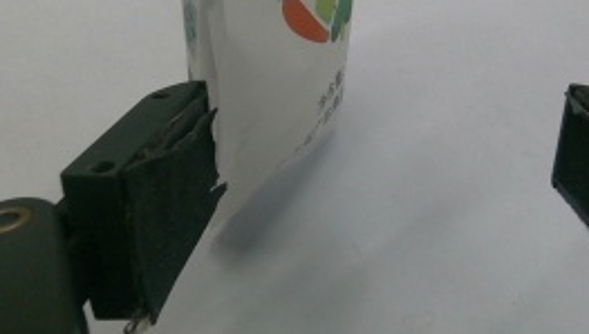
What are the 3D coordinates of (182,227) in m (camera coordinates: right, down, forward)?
(-0.019, 0.011, 0.091)

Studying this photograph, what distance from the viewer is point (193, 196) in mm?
94

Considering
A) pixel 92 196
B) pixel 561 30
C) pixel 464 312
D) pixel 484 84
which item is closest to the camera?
pixel 92 196

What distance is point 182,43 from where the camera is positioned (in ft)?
0.641

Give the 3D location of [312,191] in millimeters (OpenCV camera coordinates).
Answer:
(6, 7, 152)

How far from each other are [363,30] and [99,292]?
0.508 ft

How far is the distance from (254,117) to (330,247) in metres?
0.047

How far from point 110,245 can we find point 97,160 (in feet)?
0.042

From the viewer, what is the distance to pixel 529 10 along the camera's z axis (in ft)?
0.688

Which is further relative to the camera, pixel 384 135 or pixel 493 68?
pixel 493 68

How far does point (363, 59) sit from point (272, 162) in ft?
0.231

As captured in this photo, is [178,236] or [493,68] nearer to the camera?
[178,236]

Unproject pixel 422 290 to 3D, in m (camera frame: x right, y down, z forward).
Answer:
(0.035, 0.034, 0.133)

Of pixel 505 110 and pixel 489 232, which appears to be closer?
pixel 489 232

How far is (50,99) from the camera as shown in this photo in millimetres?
177

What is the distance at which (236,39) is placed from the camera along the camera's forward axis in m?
0.099

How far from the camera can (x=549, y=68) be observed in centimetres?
18.6

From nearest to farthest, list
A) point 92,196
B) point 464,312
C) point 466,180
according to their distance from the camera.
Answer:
point 92,196, point 464,312, point 466,180

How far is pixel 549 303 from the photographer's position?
12.9cm

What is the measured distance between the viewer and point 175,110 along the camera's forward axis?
9.0 cm

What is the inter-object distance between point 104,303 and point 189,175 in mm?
25

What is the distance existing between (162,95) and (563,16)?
0.193m

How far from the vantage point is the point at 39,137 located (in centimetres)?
16.8
